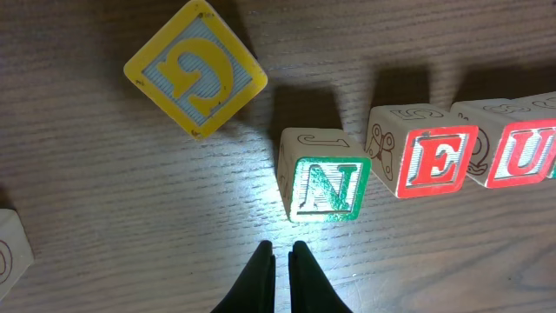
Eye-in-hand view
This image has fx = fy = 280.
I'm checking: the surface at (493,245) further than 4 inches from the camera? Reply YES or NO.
YES.
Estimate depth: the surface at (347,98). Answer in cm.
12.4 centimetres.
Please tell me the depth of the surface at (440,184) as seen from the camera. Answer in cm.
11.4 centimetres.
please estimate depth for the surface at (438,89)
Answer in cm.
12.9 centimetres.
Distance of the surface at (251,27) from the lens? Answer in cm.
10.5 centimetres.
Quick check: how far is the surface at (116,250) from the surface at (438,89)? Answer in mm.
172 millimetres.
